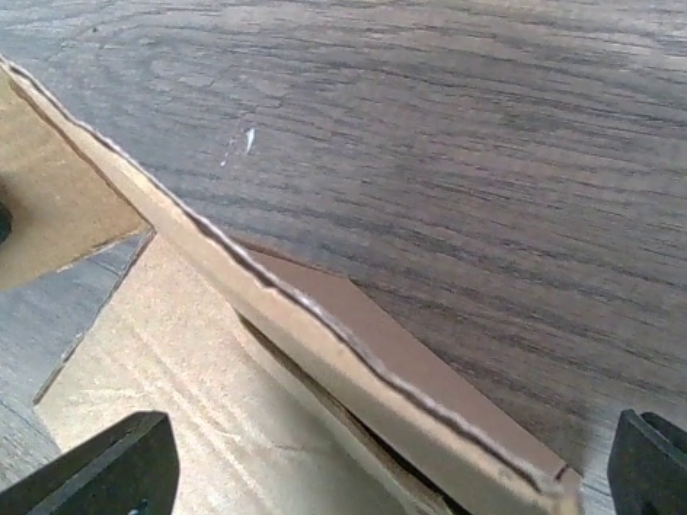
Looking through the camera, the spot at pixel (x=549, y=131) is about eight inches away.
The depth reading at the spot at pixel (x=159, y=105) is twelve inches.
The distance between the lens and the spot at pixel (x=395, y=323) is eight inches.
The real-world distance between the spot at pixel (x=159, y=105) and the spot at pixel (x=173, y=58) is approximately one inch.
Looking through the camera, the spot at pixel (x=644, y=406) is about seven inches away.
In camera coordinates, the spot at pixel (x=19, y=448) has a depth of twelve inches.
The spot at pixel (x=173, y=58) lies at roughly twelve inches from the camera.
